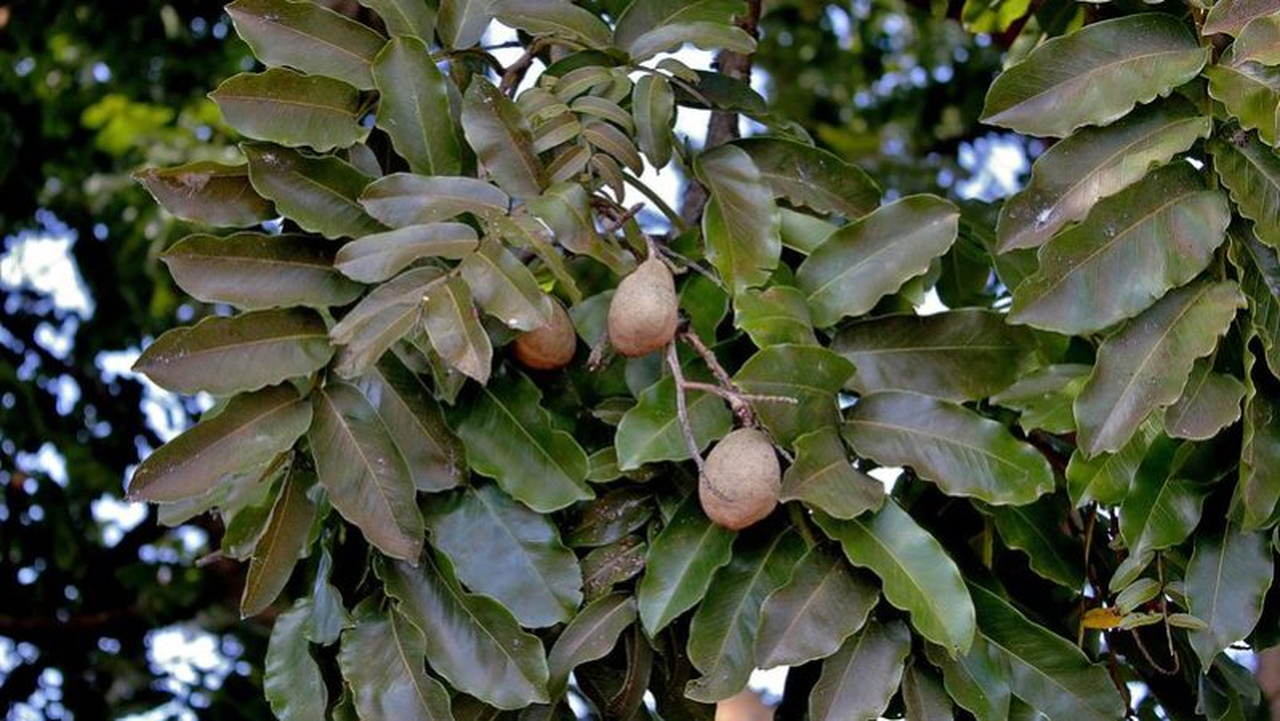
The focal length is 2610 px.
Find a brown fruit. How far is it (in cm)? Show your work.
Position in the image: (644, 310)
Edges: (630, 356), (659, 260)
Span in the image = √((659 − 630)² + (356 − 260)²) = 100 px
Actual span ≈ 5.4 cm
Distance = focal length × actual span ÷ span in the image = 2610 × 5.4 ÷ 100 = 140.9 cm
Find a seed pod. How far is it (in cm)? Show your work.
Position in the image: (740, 479)
Edges: (726, 527), (756, 430)
Span in the image = √((756 − 726)² + (527 − 430)²) = 102 px
Actual span ≈ 5.4 cm
Distance = focal length × actual span ÷ span in the image = 2610 × 5.4 ÷ 102 = 138.2 cm
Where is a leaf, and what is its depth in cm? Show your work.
Position in the image: (1094, 76)
Edges: (982, 114), (1194, 40)
Span in the image = √((1194 − 982)² + (114 − 40)²) = 225 px
Actual span ≈ 12.0 cm
Distance = focal length × actual span ÷ span in the image = 2610 × 12.0 ÷ 225 = 139.2 cm
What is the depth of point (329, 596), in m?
1.46
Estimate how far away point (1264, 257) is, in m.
1.39
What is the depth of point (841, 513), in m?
1.37
